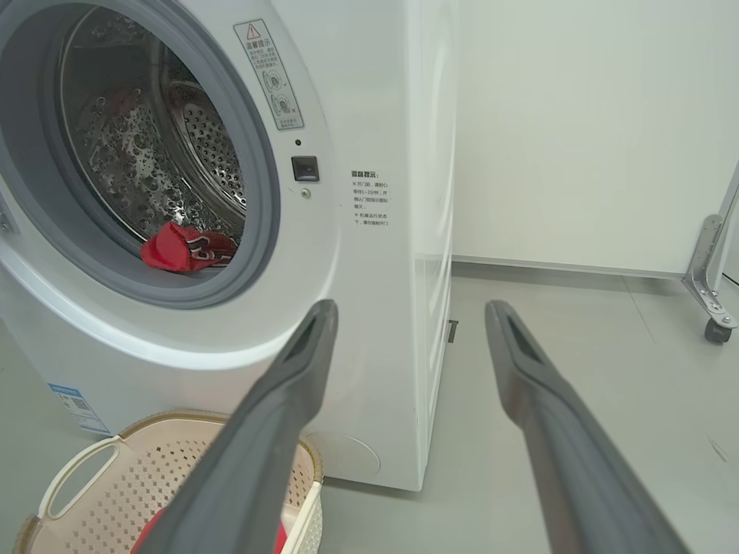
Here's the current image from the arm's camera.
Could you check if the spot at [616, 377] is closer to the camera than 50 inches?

Yes

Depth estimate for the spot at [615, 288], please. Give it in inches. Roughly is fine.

35

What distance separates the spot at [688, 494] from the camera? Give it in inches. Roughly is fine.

18

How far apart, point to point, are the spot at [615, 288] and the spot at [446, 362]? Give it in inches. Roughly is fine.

20

